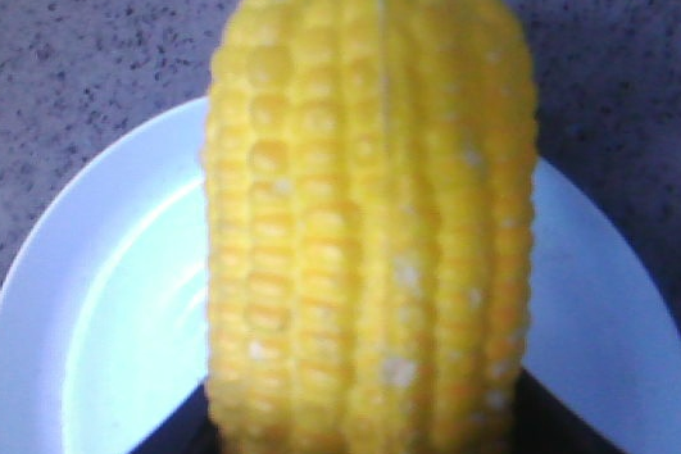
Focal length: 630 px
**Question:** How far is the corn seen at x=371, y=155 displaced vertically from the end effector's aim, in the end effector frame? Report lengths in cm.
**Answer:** up: 5

